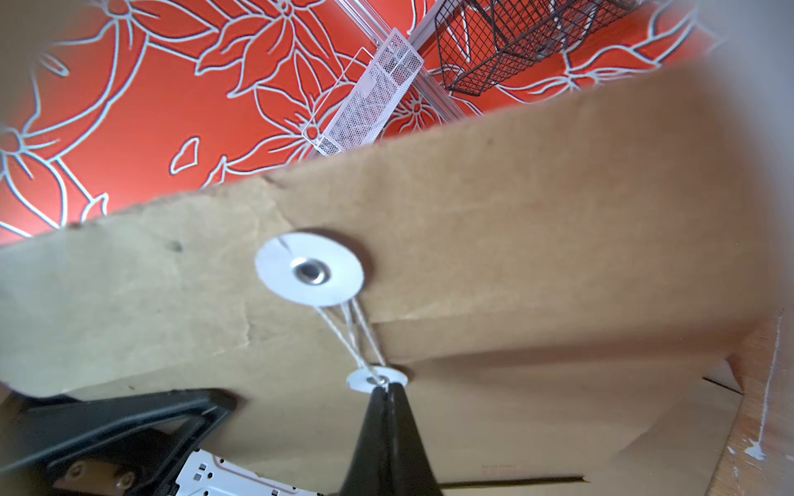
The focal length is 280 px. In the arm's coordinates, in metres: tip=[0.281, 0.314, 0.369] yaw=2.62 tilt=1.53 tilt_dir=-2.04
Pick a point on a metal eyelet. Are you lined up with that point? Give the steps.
Metal eyelet: pixel (309, 270)
Spot straight below the gripper: (390, 400)
Offset right in the image ≈ 0.021 m (as if seen from straight overhead; perspective puts the point's pixel left of the landing spot)
Offset up in the image ≈ 0.003 m
Image right, in the arm's axes = (cos(yaw), sin(yaw)) = (cos(2.62), sin(2.62)) = (-0.867, 0.498)
Image up, in the arm's axes = (-sin(yaw), cos(yaw)) = (-0.498, -0.867)
Move = offset right * image right + offset up * image up = 0.021 * (-0.867, 0.498) + 0.003 * (-0.498, -0.867) = (-0.020, 0.008) m
Goal = tip + move = (0.281, 0.314) + (-0.020, 0.008) = (0.261, 0.322) m
Distance to move = sqrt((-0.020)^2 + 0.008^2) = 0.022 m
Lined up (within 0.02 m)? 0.022 >= 0.02, so no
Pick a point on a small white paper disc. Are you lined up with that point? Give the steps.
Small white paper disc: pixel (359, 381)
Spot straight below the gripper: (390, 400)
Offset right in the image ≈ -0.020 m
Offset up in the image ≈ 0.017 m
Image right, in the arm's axes = (cos(yaw), sin(yaw)) = (cos(2.62), sin(2.62)) = (-0.867, 0.498)
Image up, in the arm's axes = (-sin(yaw), cos(yaw)) = (-0.498, -0.867)
Move = offset right * image right + offset up * image up = -0.020 * (-0.867, 0.498) + 0.017 * (-0.498, -0.867) = (0.009, -0.025) m
Goal = tip + move = (0.281, 0.314) + (0.009, -0.025) = (0.290, 0.289) m
Distance to move = sqrt(0.009^2 + (-0.025)^2) = 0.027 m
Lined up (within 0.02 m)? 0.027 >= 0.02, so no
